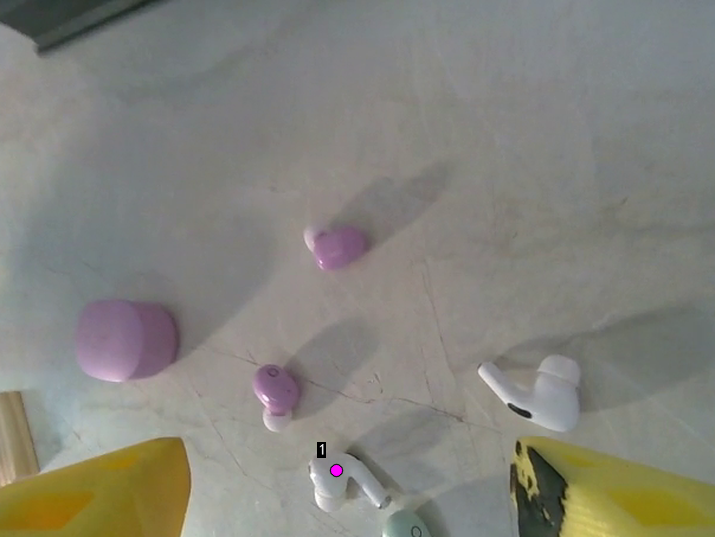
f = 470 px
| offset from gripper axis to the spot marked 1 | 0.4 centimeters to the left, 7.1 centimeters down |
